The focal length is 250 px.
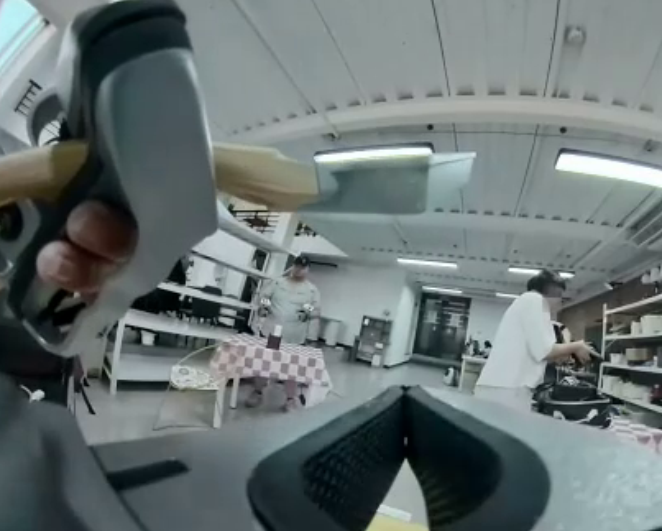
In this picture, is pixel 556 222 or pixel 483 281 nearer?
pixel 556 222

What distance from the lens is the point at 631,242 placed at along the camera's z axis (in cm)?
162.3

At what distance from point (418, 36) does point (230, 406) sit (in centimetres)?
339.0

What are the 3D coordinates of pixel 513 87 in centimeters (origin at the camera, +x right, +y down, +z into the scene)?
(119.1, -129.5, 119.0)

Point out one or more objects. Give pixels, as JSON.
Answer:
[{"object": "pan", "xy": [386, 180]}]

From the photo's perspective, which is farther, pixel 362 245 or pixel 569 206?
pixel 362 245

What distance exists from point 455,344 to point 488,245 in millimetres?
2552

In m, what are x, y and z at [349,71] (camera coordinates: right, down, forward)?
(0.052, -1.501, 1.655)

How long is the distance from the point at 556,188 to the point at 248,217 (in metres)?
7.921

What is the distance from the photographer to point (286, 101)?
217.4 centimetres

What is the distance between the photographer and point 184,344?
3260 millimetres

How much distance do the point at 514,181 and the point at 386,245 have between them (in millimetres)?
3181

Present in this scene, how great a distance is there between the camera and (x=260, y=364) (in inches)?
74.00

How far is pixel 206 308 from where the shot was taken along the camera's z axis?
3.245 meters

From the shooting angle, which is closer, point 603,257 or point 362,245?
point 603,257

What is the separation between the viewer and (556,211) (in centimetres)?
217.5

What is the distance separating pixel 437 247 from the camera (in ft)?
14.569

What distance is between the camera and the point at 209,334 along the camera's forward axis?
8.416ft
